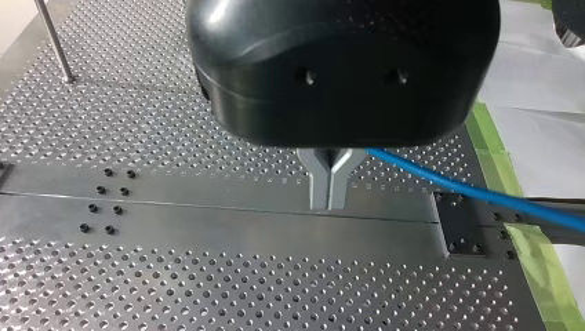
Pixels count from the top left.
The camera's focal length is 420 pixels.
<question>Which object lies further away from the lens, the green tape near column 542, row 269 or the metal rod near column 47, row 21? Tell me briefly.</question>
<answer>The metal rod is the more distant one.</answer>
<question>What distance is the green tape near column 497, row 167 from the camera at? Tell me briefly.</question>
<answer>The camera is 63.7cm from the green tape near column 497, row 167.</answer>
